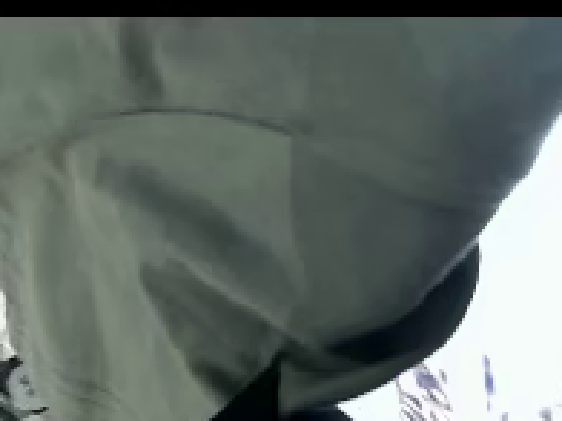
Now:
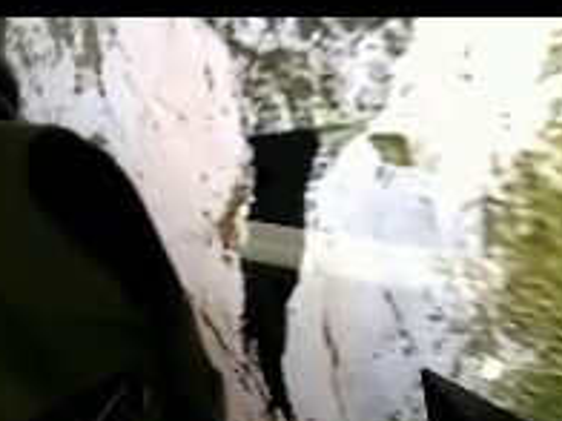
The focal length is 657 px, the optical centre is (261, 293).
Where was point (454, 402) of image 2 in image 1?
on the gripper
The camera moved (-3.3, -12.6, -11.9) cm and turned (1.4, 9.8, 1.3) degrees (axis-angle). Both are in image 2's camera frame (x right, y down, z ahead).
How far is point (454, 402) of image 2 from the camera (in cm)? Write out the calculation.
Same point in image 1: it moves with the camera, so can't triangulate
Depth by eye ≈ 14.3 cm
